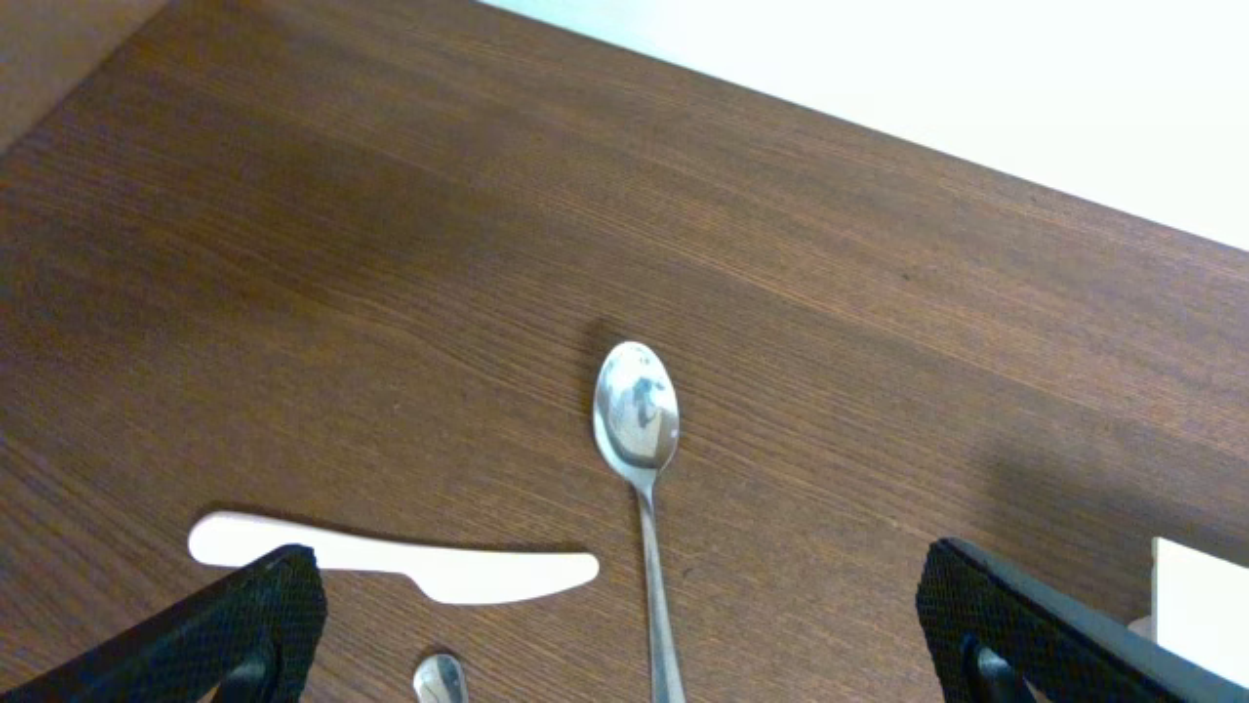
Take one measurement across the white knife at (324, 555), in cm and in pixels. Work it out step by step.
Actual size ≈ 17.2 cm
Edges: (188, 540), (577, 585)
Size in pixels = √((577 - 188)² + (585 - 540)²) = 392 px
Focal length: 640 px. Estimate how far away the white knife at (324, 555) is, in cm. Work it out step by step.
Depth = focal length · actual size / size in pixels = 640 · 17.2 / 392 = 28.1 cm
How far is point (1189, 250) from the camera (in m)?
0.38
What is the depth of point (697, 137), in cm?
39.8
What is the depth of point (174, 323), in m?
0.32
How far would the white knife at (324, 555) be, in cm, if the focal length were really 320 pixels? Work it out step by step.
Depth = focal length · actual size / size in pixels = 320 · 17.2 / 392 = 14.0 cm
